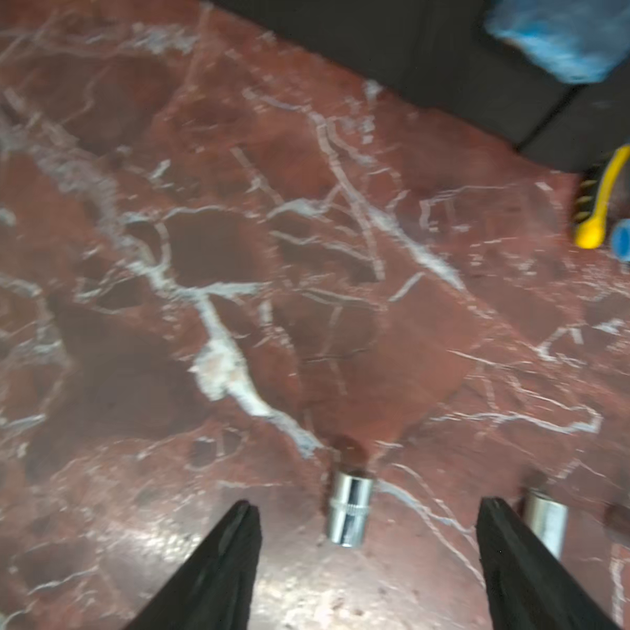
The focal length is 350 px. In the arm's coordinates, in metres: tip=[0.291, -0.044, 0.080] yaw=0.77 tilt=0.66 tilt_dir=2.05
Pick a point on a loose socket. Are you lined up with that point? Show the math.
Loose socket: at (350, 512)
Going straight down, the gripper lands at: (334, 456)
Gap right in the image ≈ 0.006 m
Gap up in the image ≈ -0.020 m
Image right, in the arm's axes = (cos(yaw), sin(yaw)) = (cos(0.77), sin(0.77)) = (0.718, 0.696)
Image up, in the arm's axes = (-sin(yaw), cos(yaw)) = (-0.696, 0.718)
Move = gap right × image right + gap up × image up = 0.006 × (0.718, 0.696) + (-0.020) × (-0.696, 0.718) = (0.018, -0.010) m
New position = tip + move = (0.291, -0.044) + (0.018, -0.010) = (0.309, -0.054) m
Distance to move = √(0.018² + (-0.010)²) = 0.021 m
Lined up (within 0.02 m)? 0.021 ≥ 0.02, so no
